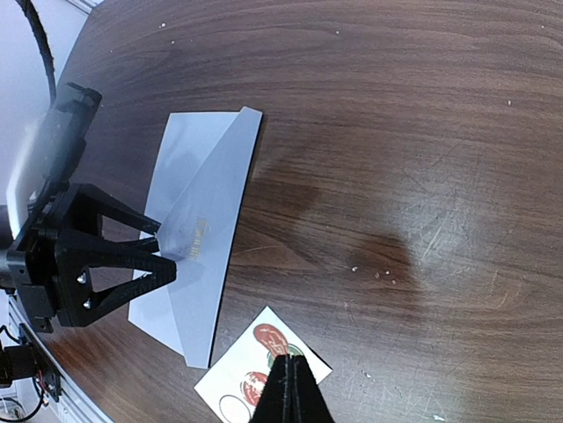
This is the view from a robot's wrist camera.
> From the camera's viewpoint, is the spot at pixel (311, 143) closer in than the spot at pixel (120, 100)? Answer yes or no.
Yes
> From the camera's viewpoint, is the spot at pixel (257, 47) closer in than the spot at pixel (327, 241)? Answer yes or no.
No
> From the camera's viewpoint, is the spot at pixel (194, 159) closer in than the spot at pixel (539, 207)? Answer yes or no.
No
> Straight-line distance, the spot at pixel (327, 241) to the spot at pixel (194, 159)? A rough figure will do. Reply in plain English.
I'd say 6 inches.
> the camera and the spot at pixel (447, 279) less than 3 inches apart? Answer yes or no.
No
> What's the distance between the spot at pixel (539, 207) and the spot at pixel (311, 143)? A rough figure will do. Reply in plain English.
Roughly 7 inches in a straight line.
